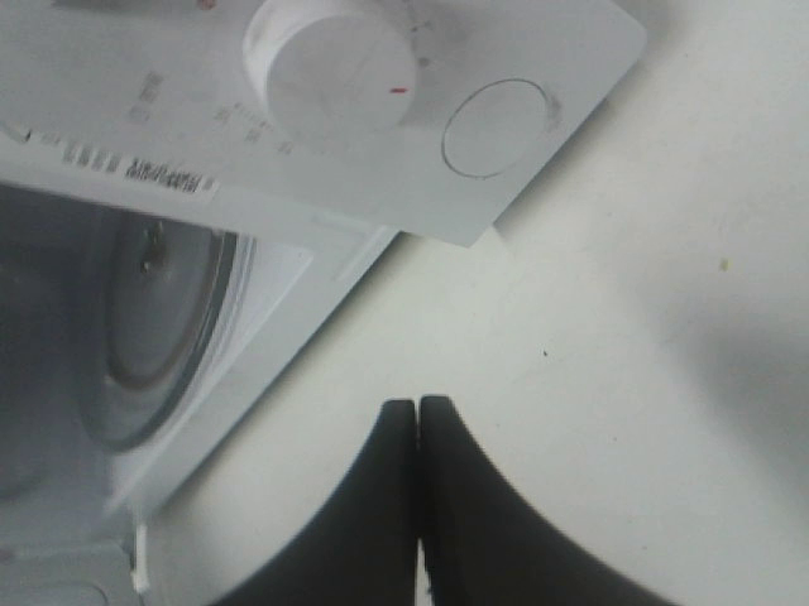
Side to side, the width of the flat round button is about 0.034 metres.
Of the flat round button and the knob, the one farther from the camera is the flat round button.
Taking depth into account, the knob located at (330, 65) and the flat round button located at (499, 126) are 0.067 metres apart.
